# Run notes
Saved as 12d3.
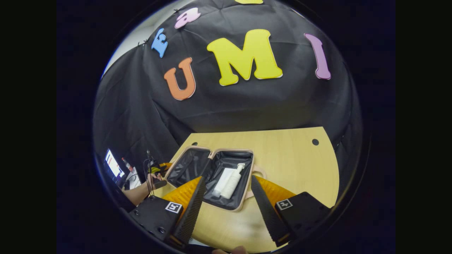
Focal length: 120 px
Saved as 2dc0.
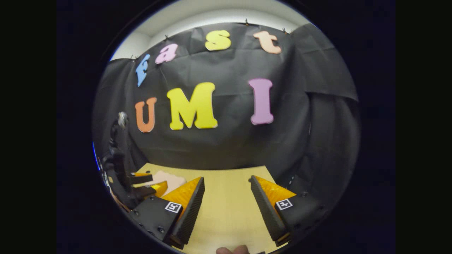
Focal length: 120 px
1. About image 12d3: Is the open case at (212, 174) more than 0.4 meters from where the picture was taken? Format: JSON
{"value": true}
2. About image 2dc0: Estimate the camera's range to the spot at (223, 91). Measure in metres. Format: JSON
{"value_m": 0.637}
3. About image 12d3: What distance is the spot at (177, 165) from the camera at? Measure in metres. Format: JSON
{"value_m": 0.594}
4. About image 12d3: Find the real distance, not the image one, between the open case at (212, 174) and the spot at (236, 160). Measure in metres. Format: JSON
{"value_m": 0.160}
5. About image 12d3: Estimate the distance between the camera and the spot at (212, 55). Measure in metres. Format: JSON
{"value_m": 0.507}
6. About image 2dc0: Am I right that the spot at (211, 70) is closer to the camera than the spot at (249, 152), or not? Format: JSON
{"value": true}
